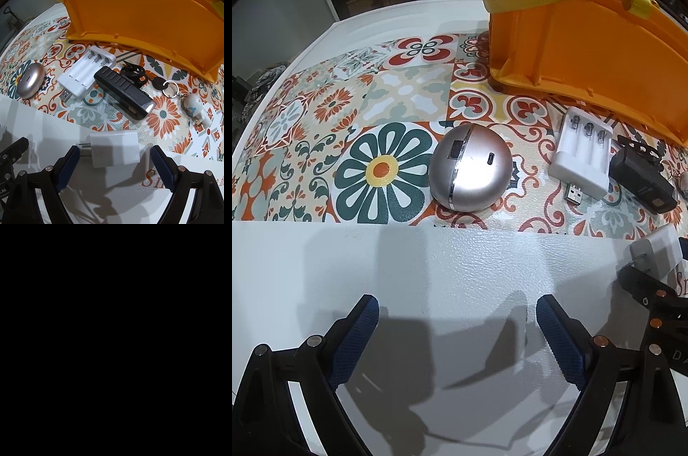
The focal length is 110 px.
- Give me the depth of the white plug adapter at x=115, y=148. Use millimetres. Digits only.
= 96
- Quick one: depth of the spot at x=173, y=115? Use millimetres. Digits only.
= 123
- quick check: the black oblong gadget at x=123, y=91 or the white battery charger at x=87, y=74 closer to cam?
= black oblong gadget
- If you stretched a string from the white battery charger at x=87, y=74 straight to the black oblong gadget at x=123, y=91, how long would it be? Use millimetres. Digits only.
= 63
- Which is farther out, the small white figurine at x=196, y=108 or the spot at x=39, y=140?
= spot at x=39, y=140
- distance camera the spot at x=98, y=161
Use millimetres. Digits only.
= 93
